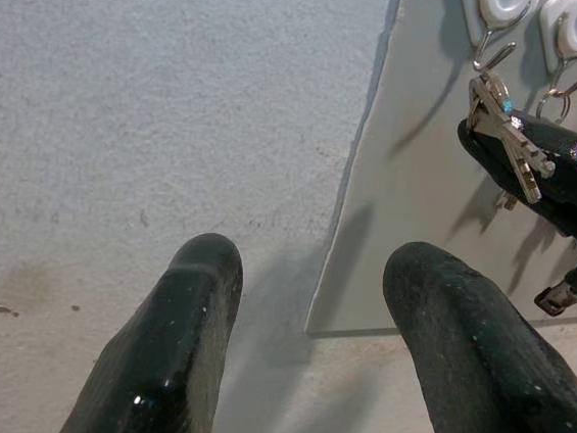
From the camera's point of view, is pixel [467, 122] or pixel [301, 297] farther away? -> pixel [301, 297]
Tell me the distance between pixel [323, 74] and pixel [368, 372]. Report lengths in cm. -> 20.4
Estimate the true distance between pixel [301, 297] and pixel [471, 363]. Report lengths in cm. -> 17.7
From the camera, how far is pixel [368, 372]? Report lengths in cm. -> 28.8
